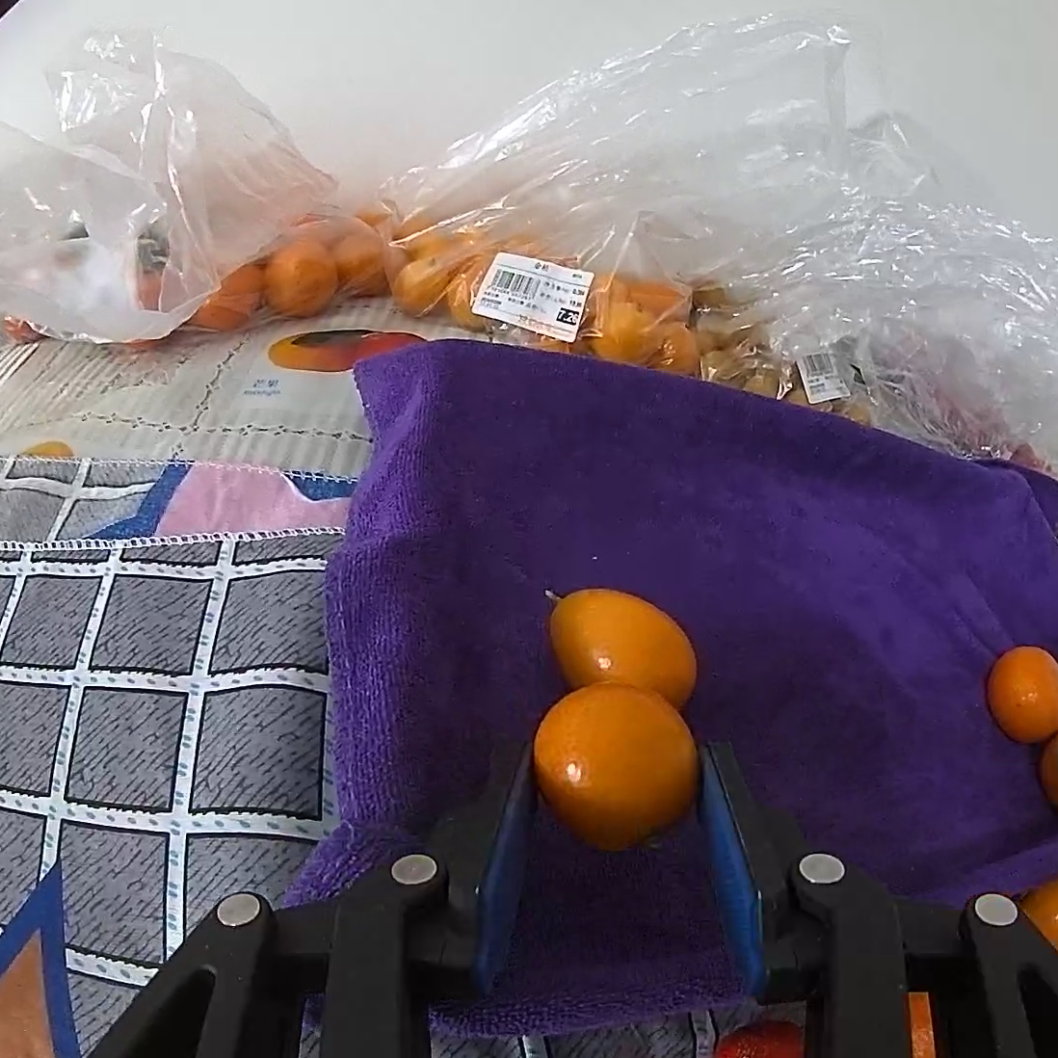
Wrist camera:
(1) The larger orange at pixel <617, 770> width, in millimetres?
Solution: approx. 29 millimetres
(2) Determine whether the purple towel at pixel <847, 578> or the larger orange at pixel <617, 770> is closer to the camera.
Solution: the larger orange
